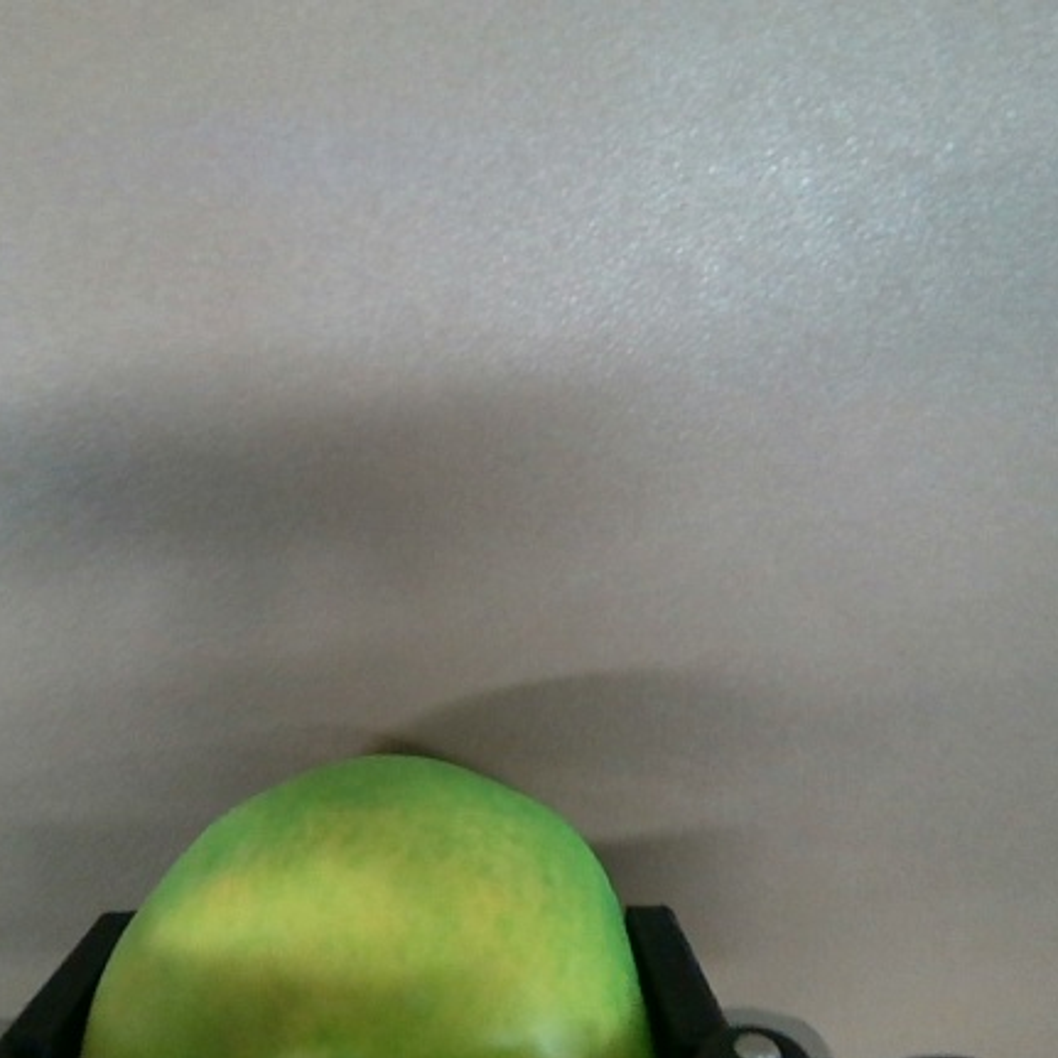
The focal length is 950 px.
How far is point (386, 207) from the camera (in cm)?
14.6
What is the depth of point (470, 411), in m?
0.153
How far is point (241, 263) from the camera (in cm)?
14.9
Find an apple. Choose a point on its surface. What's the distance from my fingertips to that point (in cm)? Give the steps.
Where the fingertips would meet: at (387, 938), depth ≈ 16.4 cm
Apple: at (376, 980), depth ≈ 10.7 cm
Ahead = object depth - fingertip depth = 10.7 - 16.4 = -5.7 cm
Right of the fingertips ≈ 0.3 cm
Down from the fingertips ≈ -1.6 cm
Total distance = √(ahead² + right² + down²) = √((-5.7)² + 0.3² + (-1.6)²) = 5.9 cm
